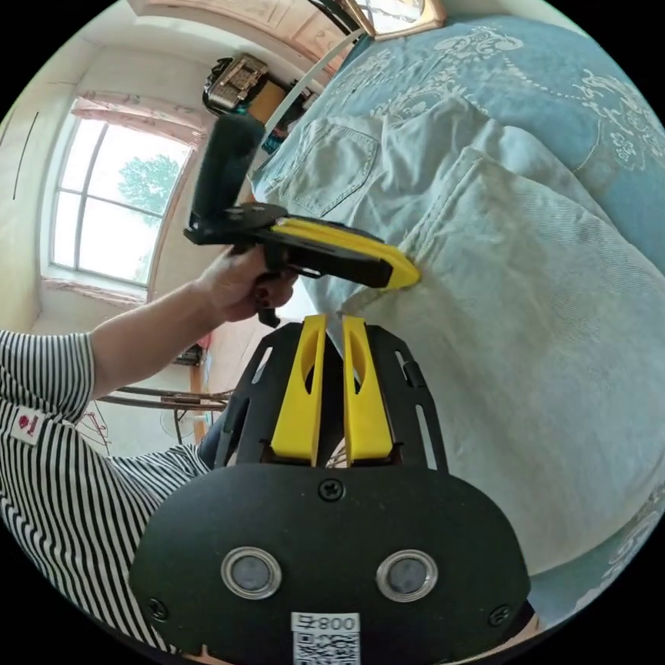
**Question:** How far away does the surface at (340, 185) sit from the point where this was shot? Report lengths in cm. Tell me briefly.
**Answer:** The depth is 31.5 cm.

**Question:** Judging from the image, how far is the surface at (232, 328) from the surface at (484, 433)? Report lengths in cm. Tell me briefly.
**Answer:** 250.0 cm

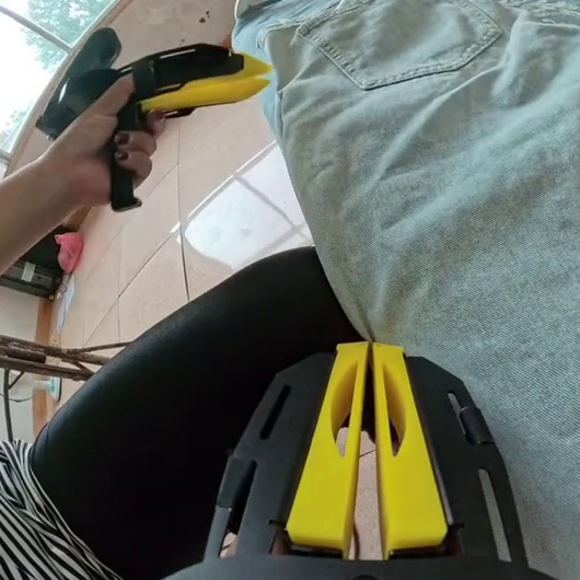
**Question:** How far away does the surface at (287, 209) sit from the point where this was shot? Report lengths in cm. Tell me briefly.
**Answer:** The depth is 117.4 cm.

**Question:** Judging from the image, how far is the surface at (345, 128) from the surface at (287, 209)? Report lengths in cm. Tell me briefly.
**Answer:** 93.7 cm

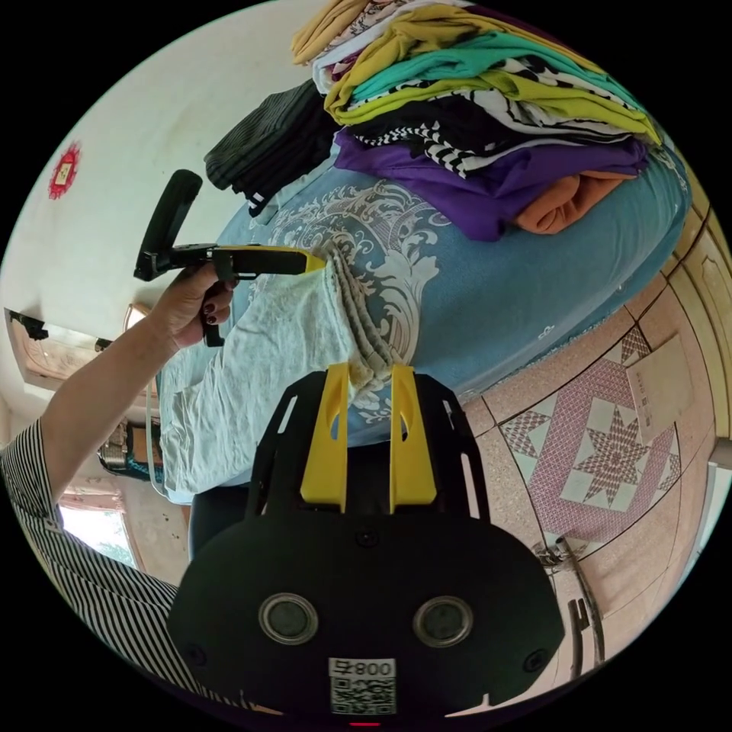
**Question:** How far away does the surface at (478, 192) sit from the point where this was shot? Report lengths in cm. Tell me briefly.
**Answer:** The depth is 13.4 cm.

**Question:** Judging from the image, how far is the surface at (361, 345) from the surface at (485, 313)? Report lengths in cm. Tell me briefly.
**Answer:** 13.8 cm

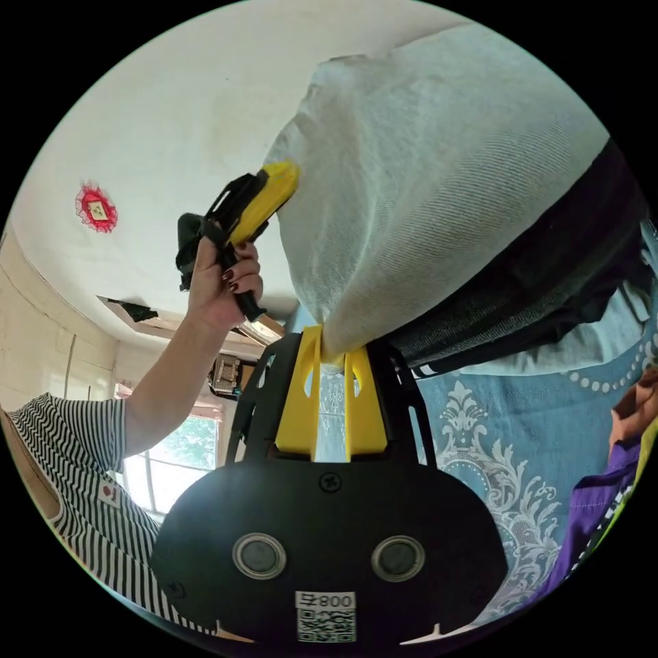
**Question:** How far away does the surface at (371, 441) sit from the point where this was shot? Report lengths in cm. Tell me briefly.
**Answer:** The depth is 6.2 cm.

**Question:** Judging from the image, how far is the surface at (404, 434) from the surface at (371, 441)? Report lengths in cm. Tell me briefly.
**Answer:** 1.3 cm

